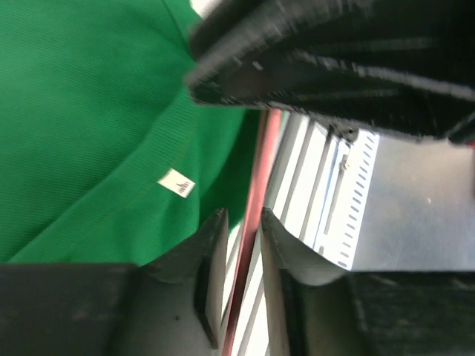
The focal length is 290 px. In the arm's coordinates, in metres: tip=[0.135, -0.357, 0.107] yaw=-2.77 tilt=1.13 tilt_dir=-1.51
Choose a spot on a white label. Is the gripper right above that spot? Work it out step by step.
White label: pixel (175, 182)
Where the gripper would land: (194, 218)
Gap right in the picture ≈ -0.017 m
Gap up in the picture ≈ 0.024 m
Picture right, in the arm's axes = (cos(yaw), sin(yaw)) = (cos(-2.77), sin(-2.77)) = (-0.932, -0.363)
Picture up, in the arm's axes = (-sin(yaw), cos(yaw)) = (0.363, -0.932)
Move = gap right × picture right + gap up × picture up = -0.017 × (-0.932, -0.363) + 0.024 × (0.363, -0.932) = (0.025, -0.016) m
New position = tip + move = (0.135, -0.357) + (0.025, -0.016) = (0.160, -0.373) m
Length of the move = √(0.025² + (-0.016)²) = 0.030 m
Lined up (within 0.02 m)? 0.030 ≥ 0.02, so no
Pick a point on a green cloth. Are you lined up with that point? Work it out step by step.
Green cloth: pixel (99, 116)
Where the gripper would land: (194, 218)
Gap right in the picture ≈ -0.066 m
Gap up in the picture ≈ 0.060 m
Picture right, in the arm's axes = (cos(yaw), sin(yaw)) = (cos(-2.77), sin(-2.77)) = (-0.932, -0.363)
Picture up, in the arm's axes = (-sin(yaw), cos(yaw)) = (0.363, -0.932)
Move = gap right × picture right + gap up × picture up = -0.066 × (-0.932, -0.363) + 0.060 × (0.363, -0.932) = (0.083, -0.032) m
New position = tip + move = (0.135, -0.357) + (0.083, -0.032) = (0.218, -0.389) m
Length of the move = √(0.083² + (-0.032)²) = 0.089 m
Lined up (within 0.02 m)? 0.089 ≥ 0.02, so no
